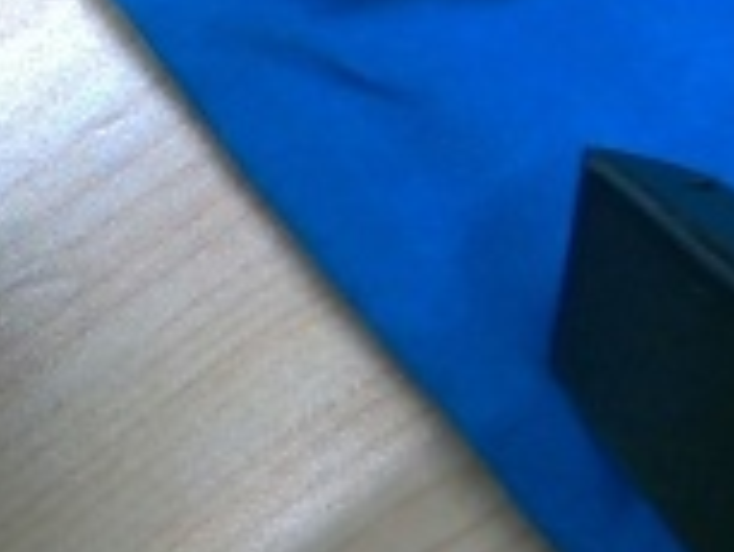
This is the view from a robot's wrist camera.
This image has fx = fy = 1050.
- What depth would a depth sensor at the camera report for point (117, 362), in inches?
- About 4.1 inches.
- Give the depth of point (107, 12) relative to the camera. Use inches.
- About 4.4 inches.
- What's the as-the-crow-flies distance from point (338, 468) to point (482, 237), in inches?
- About 1.1 inches.
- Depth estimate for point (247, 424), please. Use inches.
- About 4.1 inches.
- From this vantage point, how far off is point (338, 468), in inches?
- About 4.1 inches.
